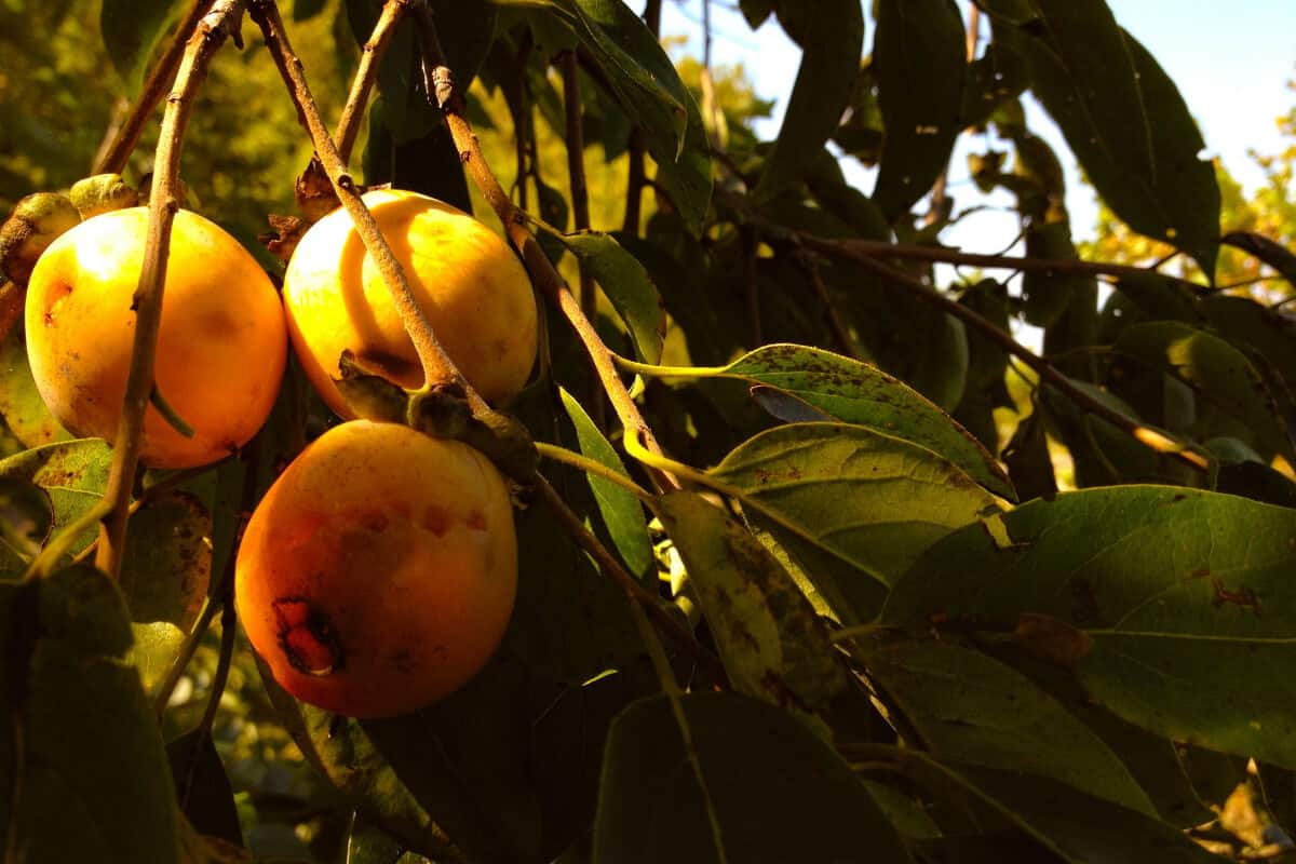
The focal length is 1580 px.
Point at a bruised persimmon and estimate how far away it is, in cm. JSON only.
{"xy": [377, 570], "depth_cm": 30.0}
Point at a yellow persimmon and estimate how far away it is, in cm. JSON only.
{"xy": [189, 345], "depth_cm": 33.1}
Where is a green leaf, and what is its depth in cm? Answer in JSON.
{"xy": [869, 404], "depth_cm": 35.9}
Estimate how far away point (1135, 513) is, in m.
0.32
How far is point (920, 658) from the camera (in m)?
0.32
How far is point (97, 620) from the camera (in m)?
0.26
